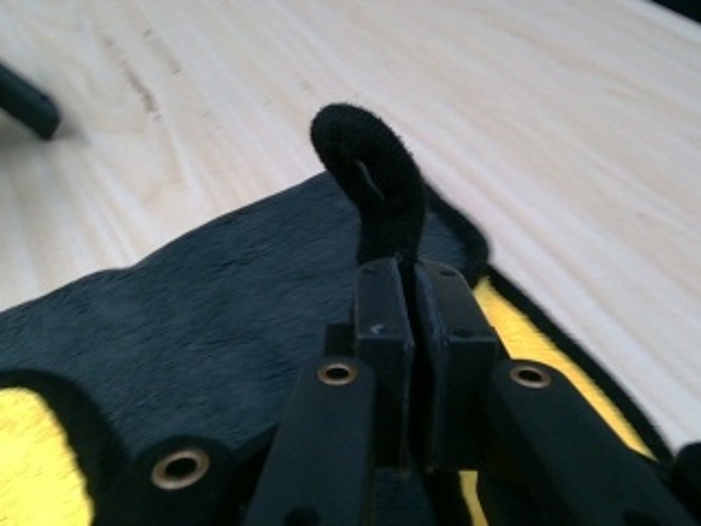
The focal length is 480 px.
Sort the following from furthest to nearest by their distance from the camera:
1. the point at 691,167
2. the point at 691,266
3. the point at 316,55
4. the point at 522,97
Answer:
the point at 316,55
the point at 522,97
the point at 691,167
the point at 691,266

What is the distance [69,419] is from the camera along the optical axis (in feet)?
0.472

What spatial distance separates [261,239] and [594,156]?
16.9cm

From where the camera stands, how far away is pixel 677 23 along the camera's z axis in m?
0.317

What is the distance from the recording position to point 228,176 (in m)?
0.226

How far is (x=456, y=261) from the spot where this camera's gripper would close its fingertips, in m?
0.081

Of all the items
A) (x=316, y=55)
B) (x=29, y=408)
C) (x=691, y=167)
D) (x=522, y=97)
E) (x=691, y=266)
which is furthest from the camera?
(x=316, y=55)

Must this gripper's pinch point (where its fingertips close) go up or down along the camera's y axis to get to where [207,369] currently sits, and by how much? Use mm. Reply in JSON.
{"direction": "down", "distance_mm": 29}

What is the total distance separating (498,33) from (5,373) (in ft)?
1.041

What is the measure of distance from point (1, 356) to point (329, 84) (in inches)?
8.03

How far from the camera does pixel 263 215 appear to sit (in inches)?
7.65

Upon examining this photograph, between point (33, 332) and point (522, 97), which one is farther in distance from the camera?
point (522, 97)

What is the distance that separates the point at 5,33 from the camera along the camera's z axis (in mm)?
309

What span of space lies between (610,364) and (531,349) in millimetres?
30

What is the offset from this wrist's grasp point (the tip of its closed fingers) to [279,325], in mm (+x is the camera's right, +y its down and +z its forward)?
(-35, 16, 58)

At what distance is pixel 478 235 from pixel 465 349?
12.9 cm

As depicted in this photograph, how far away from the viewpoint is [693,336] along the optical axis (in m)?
0.175

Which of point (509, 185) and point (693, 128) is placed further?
point (693, 128)

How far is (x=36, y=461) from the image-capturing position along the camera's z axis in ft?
0.449

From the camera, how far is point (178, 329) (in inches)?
6.66

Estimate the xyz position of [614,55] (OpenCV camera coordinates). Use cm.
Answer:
(16.4, -12.9, 29.2)

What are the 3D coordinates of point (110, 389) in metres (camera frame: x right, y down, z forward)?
(-0.079, 0.041, 0.156)

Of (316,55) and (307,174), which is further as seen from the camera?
(316,55)

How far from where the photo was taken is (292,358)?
16.2cm

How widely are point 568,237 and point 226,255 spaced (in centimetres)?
14.3

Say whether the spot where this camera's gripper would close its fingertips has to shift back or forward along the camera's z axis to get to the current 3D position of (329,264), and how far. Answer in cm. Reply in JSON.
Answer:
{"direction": "forward", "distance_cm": 7.3}

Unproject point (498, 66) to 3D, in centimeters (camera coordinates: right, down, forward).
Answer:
(8.9, -11.8, 28.4)
